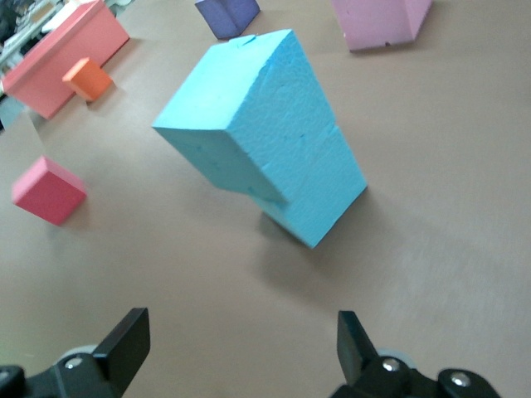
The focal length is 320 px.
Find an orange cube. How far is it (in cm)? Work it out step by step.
Location: (87, 79)
Endpoints: (75, 92), (100, 68)
Size in pixels = √((100 - 75)² + (92 - 68)²) = 35 px
Real size ≈ 7.8 cm
Distance = focal length · real size / size in pixels = 320 · 7.8 / 35 = 71.3 cm
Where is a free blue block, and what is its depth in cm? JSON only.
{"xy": [250, 118], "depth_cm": 14.0}
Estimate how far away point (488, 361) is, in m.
0.144
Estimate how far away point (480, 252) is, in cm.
17.0
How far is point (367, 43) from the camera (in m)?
0.312
